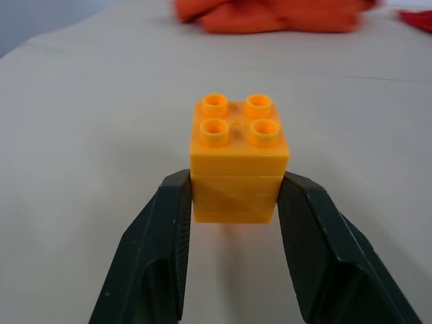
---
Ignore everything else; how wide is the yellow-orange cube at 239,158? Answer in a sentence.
The yellow-orange cube at 239,158 is roughly 3.1 cm across.
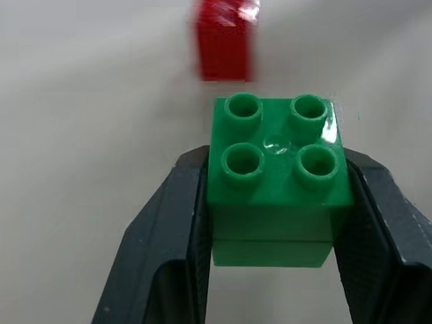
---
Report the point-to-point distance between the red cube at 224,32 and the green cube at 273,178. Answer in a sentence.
The distance of the red cube at 224,32 from the green cube at 273,178 is about 12.0 cm.
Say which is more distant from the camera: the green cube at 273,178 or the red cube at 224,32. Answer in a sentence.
Of the green cube at 273,178 and the red cube at 224,32, the camera is farther from the red cube.
